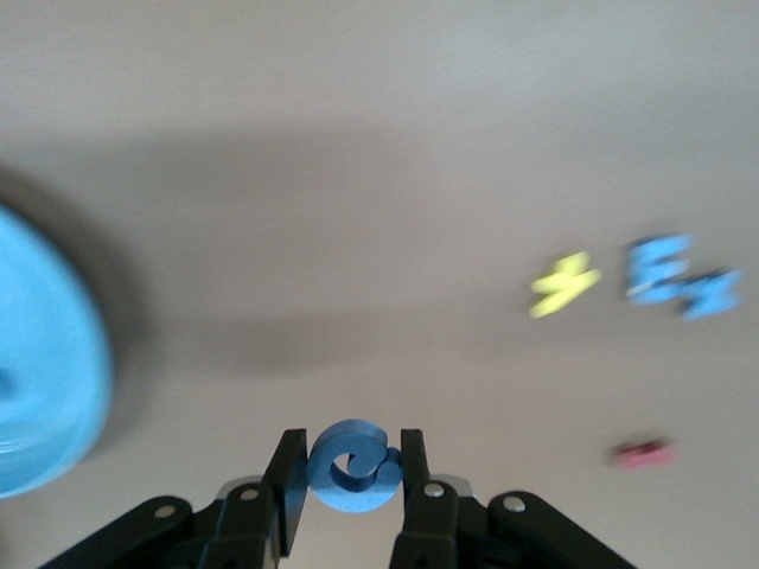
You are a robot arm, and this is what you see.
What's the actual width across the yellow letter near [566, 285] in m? Side to side, the width of the yellow letter near [566, 285] is about 0.021 m.
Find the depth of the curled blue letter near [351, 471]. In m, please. Seen from the camera, the curled blue letter near [351, 471] lies at a depth of 0.150 m.
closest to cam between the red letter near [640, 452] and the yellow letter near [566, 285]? Between the red letter near [640, 452] and the yellow letter near [566, 285], the one that comes first in depth is the yellow letter.
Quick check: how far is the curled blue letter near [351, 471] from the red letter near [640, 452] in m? The estimated distance from the red letter near [640, 452] to the curled blue letter near [351, 471] is 0.246 m.
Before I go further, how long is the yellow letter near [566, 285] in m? The length of the yellow letter near [566, 285] is about 0.038 m.
